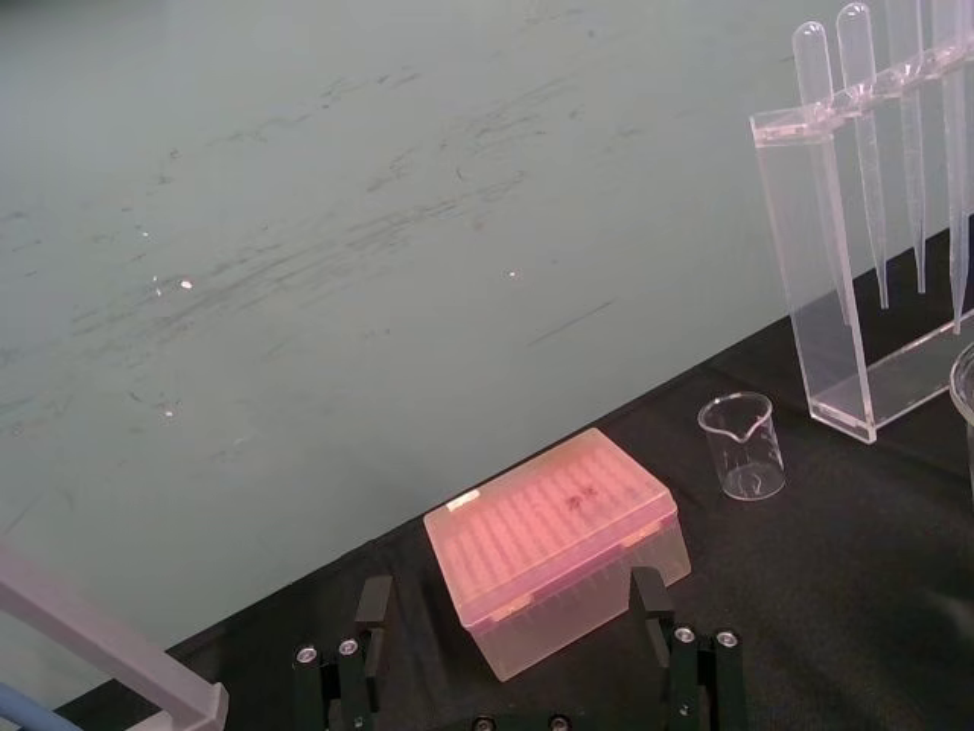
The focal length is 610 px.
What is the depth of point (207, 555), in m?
0.666
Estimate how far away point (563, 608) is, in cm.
28.8
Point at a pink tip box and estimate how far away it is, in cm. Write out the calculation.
Location: (556, 539)
Endpoints: (454, 604), (668, 490)
Size in the image = √((668 − 454)² + (604 − 490)²) = 242 px
Actual size ≈ 11.4 cm
Depth = focal length × actual size ÷ size in the image = 610 × 11.4 ÷ 242 = 28.7 cm
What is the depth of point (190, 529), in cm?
65.1
